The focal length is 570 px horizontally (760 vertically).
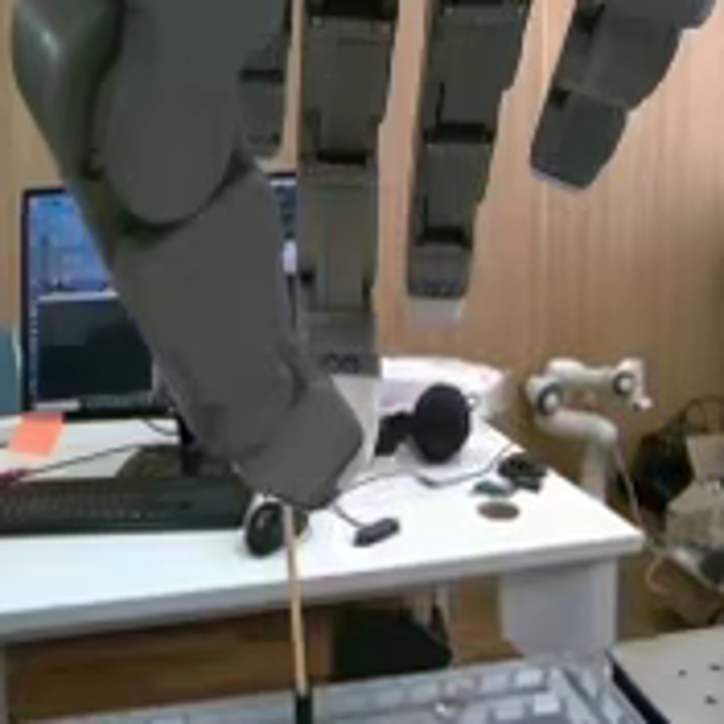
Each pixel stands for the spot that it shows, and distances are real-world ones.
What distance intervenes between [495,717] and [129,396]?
2.625 feet

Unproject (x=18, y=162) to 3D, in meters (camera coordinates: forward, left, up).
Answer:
(2.447, 1.556, 0.681)

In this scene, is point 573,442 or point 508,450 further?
point 573,442

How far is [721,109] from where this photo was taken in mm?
2927

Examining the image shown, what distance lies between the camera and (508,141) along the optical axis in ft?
8.765

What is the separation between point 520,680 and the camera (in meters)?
0.393

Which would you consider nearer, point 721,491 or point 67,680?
point 67,680

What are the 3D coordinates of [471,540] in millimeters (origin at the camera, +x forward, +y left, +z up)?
(743, -140, -175)

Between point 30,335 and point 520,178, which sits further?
point 520,178

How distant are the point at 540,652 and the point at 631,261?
98.73 inches

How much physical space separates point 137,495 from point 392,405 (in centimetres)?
48.8

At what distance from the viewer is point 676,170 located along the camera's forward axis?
291.3 centimetres

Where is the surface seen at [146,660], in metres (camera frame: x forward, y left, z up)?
(1.843, 0.716, -0.745)

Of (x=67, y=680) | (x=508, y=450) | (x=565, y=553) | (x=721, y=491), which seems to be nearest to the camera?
(x=565, y=553)

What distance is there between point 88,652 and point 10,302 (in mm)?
1305

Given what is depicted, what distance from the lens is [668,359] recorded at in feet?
9.748

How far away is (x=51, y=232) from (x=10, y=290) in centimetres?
182.7

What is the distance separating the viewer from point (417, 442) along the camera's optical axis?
996 mm

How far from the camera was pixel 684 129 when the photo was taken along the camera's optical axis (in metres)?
2.909

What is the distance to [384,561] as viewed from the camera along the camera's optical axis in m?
0.698

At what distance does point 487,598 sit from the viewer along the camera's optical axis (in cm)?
213.2

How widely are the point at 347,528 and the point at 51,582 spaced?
0.374 metres

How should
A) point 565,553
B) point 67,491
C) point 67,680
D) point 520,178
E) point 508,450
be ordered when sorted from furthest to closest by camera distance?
point 520,178 > point 67,680 > point 508,450 > point 67,491 > point 565,553
